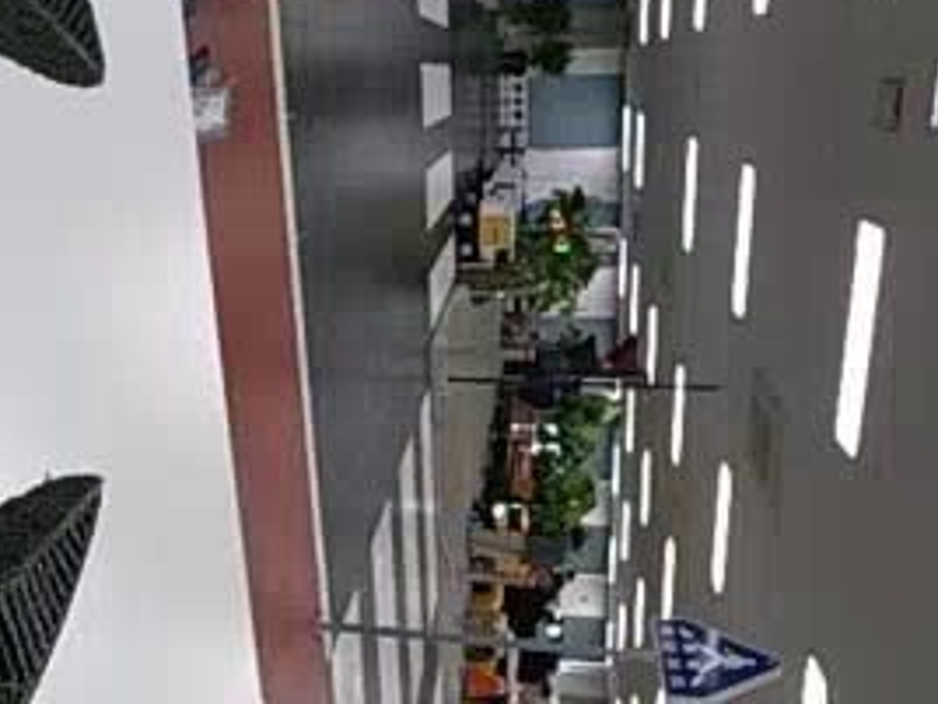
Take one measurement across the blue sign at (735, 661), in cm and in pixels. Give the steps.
Actual size ≈ 44.6 cm
Opposite edges: (663, 661), (778, 661)
Size in the image = 778 - 663 = 115 px
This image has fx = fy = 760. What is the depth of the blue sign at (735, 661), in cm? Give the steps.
Depth = focal length × actual size / size in the image = 760 × 44.6 / 115 = 294.7 cm
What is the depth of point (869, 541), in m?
3.94
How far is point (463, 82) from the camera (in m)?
8.47
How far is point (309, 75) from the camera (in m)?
3.44
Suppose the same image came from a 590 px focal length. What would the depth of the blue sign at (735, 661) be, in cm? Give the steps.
Depth = focal length × actual size / size in the image = 590 × 44.6 / 115 = 228.8 cm
